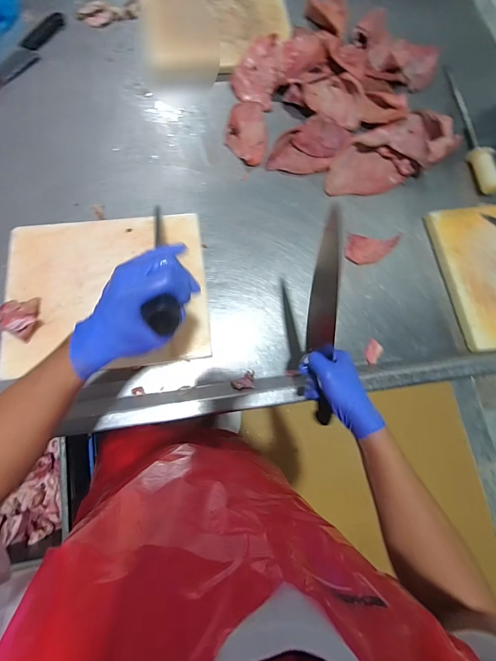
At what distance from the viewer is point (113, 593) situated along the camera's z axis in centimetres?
20.4

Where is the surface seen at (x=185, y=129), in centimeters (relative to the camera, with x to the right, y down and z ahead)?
(-15.1, -48.4, 71.9)

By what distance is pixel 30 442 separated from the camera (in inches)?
12.67

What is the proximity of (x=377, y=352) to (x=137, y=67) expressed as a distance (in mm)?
848

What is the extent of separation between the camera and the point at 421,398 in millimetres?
1604

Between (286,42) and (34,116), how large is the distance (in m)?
0.625

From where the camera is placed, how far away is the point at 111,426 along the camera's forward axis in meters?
0.574

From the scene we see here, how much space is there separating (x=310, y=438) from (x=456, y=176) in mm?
1026

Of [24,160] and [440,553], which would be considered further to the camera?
[24,160]

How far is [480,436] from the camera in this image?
153.2 cm

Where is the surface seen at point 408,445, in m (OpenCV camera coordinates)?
(0.680, 0.471, 1.632)

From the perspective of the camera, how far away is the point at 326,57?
28.70 inches

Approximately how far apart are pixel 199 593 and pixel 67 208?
0.685 metres

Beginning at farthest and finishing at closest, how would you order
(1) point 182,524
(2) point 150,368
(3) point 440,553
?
(2) point 150,368 > (3) point 440,553 > (1) point 182,524

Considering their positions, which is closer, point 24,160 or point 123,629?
point 123,629

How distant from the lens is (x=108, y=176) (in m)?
0.664

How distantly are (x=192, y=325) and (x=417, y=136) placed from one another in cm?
65.3

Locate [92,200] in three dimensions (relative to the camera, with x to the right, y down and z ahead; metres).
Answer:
(-0.335, -0.284, 0.651)

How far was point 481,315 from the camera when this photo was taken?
70.3cm

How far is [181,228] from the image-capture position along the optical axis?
63.9 cm

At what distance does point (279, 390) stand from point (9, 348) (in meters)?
0.477

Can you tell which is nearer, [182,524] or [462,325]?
[182,524]

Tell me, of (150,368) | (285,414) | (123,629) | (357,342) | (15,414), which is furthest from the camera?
(285,414)
